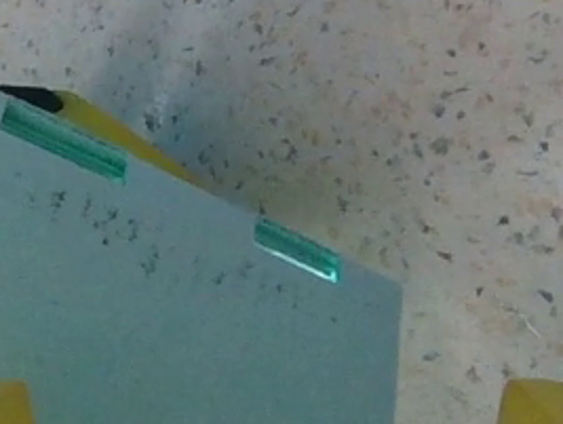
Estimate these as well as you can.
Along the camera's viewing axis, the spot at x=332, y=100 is 18 cm out.
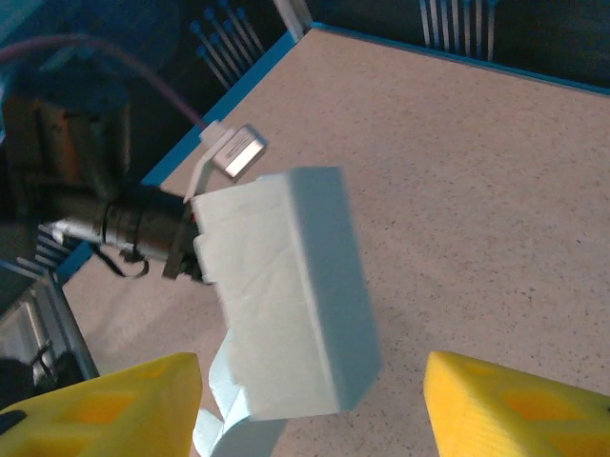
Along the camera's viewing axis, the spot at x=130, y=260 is 29 cm out.
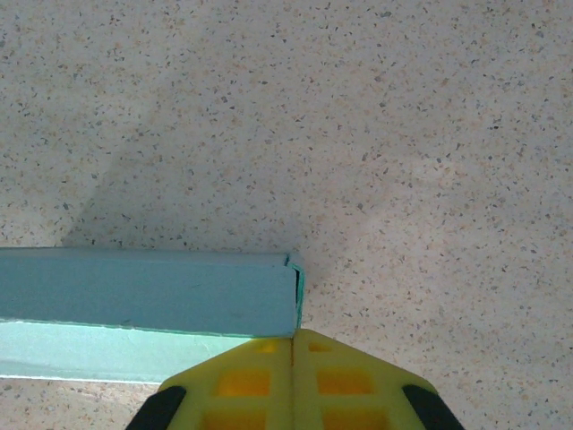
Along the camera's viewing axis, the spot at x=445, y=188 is 22 cm out.
